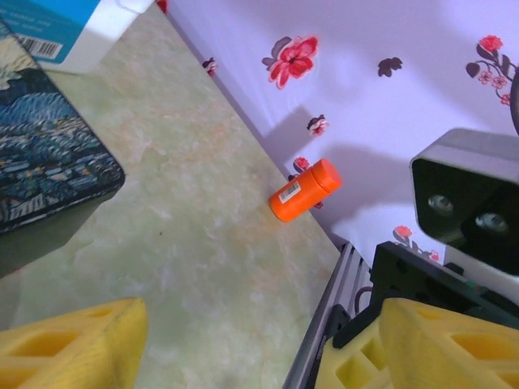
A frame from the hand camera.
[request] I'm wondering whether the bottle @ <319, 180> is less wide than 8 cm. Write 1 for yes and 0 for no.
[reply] 1
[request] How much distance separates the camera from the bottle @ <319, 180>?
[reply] Around 46.8 cm.
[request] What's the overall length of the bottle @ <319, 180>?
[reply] Around 11.8 cm.
